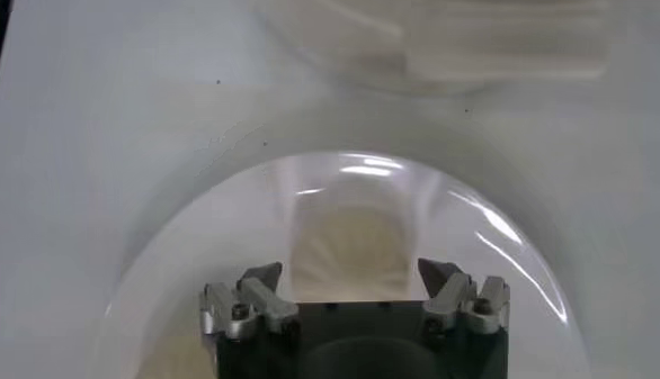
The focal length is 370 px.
pixel (x=195, y=318) depth estimate (cm): 25.0
distance from camera to pixel (x=158, y=360) (cm): 24.3
pixel (x=234, y=168) z distance from camera (cm): 27.5
